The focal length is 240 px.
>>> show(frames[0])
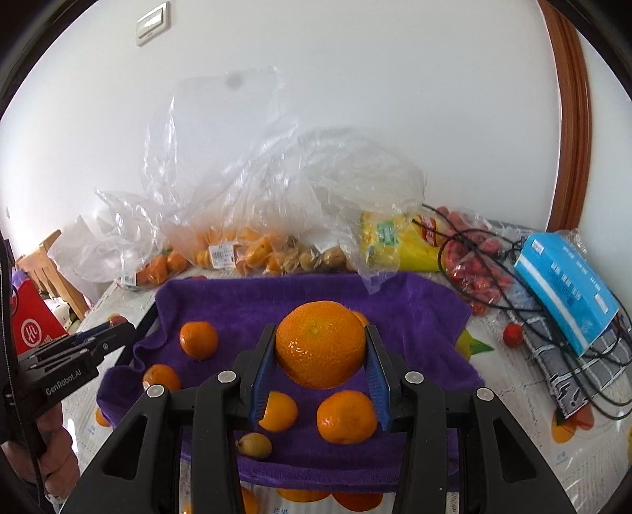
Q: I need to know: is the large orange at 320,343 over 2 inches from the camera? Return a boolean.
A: True
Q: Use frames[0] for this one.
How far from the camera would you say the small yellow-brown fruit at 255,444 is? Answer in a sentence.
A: It's 5.5 inches away.
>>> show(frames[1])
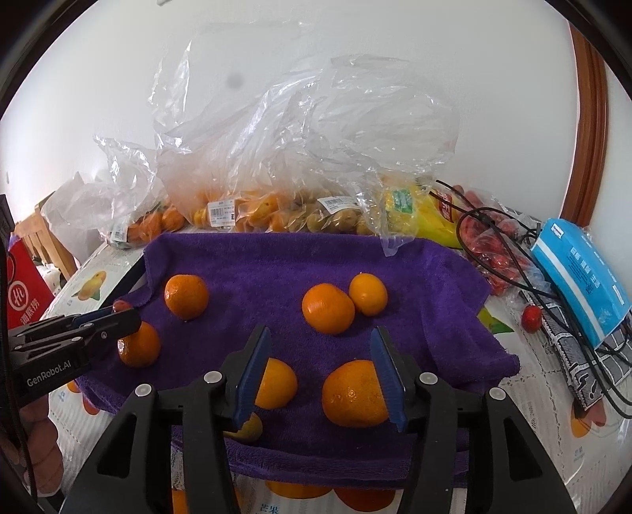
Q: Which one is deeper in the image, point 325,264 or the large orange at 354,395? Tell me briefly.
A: Point 325,264, by depth.
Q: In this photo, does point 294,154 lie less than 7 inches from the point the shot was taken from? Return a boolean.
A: False
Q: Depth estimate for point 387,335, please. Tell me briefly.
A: Approximately 4.0 inches.
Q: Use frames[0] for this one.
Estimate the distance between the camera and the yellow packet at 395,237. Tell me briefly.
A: Depth: 12.0 inches.
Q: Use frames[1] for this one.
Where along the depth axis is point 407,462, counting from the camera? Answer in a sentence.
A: It's roughly 3.4 inches from the lens.
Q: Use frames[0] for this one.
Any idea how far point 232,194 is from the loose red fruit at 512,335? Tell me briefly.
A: 14.0 inches
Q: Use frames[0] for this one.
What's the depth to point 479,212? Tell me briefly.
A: Approximately 15.2 inches.
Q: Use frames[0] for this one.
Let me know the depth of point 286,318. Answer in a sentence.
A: I'd say 4.4 inches.
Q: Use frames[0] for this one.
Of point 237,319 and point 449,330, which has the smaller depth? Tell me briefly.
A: Point 449,330, I think.
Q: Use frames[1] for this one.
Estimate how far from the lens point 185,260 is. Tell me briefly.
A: Around 10.6 inches.
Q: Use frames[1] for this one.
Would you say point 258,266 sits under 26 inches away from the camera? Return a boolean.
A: True
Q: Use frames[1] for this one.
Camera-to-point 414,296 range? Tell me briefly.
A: 8.3 inches or so.
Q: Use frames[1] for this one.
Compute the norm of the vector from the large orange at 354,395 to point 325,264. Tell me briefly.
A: approx 6.1 inches
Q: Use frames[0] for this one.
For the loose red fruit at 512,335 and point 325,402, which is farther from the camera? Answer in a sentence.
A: The loose red fruit at 512,335 is further away.
